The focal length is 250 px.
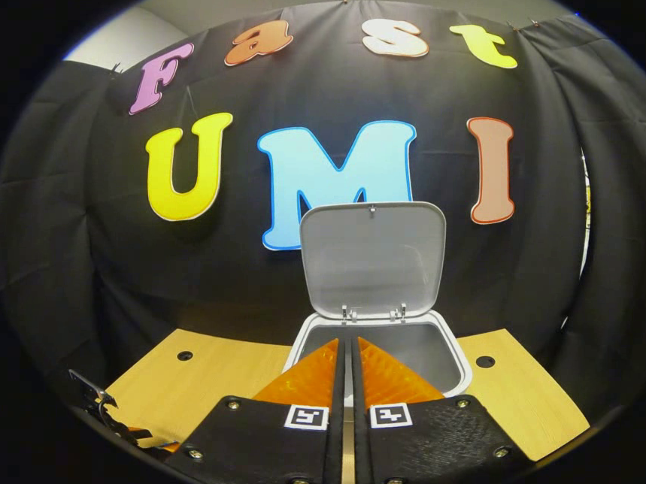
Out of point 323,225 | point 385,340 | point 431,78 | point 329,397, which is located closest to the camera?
point 329,397

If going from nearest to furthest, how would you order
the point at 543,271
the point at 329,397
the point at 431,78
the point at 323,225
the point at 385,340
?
the point at 329,397 < the point at 323,225 < the point at 385,340 < the point at 431,78 < the point at 543,271

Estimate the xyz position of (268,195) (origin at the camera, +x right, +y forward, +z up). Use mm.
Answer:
(-122, 509, 114)

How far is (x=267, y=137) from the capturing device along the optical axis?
1.563 feet

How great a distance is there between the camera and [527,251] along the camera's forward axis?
0.48 metres

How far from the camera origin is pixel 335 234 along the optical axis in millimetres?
302

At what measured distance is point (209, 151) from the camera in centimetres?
49.1

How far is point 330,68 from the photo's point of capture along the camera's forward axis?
44.1 centimetres

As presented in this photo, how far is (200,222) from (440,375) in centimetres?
60.8

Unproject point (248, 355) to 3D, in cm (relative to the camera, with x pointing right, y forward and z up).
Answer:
(-22.3, 59.9, -37.3)

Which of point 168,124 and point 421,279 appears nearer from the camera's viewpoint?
point 421,279

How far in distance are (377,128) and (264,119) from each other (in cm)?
26.0

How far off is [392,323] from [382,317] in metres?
0.02

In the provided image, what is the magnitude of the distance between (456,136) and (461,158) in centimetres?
6.1

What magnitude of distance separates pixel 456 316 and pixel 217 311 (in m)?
0.68

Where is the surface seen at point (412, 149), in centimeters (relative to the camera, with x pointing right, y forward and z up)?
(18.9, 45.3, 22.6)

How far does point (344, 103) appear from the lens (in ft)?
1.49

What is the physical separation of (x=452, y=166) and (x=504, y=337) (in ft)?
1.97

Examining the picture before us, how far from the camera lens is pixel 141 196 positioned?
547mm

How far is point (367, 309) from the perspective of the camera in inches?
13.66

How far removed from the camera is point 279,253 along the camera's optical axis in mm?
541

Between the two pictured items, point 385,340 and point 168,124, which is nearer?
point 385,340

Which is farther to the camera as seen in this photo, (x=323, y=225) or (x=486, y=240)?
(x=486, y=240)
